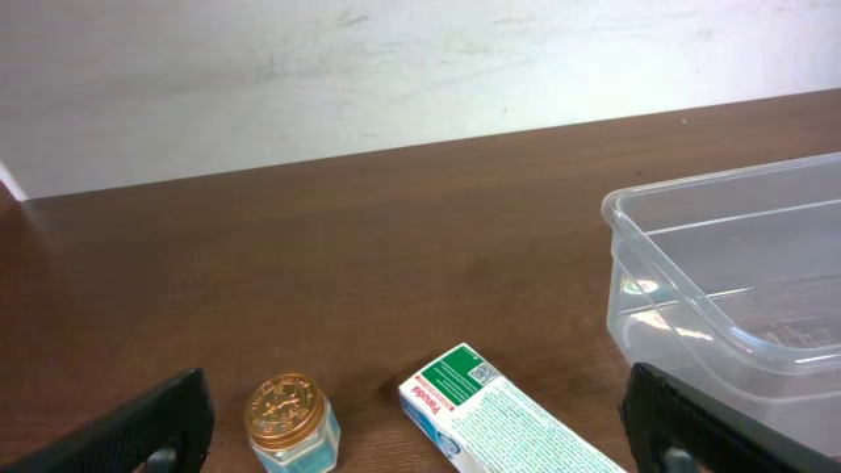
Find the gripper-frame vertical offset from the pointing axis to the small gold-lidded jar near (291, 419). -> Down by 10.1 centimetres
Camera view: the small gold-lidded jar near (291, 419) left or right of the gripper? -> left
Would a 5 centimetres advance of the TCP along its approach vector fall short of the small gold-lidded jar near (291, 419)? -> Yes
